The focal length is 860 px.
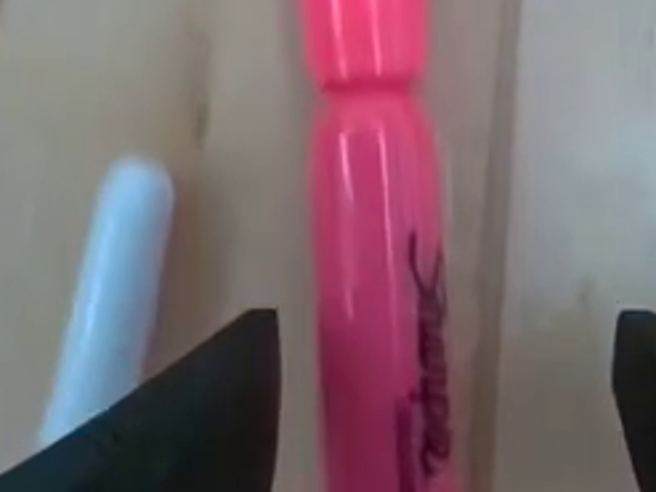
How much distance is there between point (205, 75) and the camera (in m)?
0.12

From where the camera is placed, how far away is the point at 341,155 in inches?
4.19

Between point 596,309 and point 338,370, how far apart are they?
0.125 ft

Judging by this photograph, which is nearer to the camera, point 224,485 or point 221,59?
point 224,485

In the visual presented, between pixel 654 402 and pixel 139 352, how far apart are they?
6.3cm

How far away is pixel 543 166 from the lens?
118 millimetres

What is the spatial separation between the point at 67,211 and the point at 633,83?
0.08 meters

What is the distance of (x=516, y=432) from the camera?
0.12 metres

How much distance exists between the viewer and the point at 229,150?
12.1 cm

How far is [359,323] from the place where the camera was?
0.345 feet

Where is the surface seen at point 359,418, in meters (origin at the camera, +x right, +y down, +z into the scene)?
(0.004, 0.021, 0.106)

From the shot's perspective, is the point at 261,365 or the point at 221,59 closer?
the point at 261,365

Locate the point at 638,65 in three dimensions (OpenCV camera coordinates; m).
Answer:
(0.043, -0.025, 0.117)

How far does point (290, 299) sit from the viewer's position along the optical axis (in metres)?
0.12

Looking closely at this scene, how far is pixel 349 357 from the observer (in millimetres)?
106

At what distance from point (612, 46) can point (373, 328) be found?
52mm

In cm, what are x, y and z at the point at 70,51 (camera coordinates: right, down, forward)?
(-3.7, -2.8, 12.3)

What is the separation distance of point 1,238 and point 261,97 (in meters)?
0.04

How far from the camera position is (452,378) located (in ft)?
0.39

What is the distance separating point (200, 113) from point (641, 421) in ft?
0.23
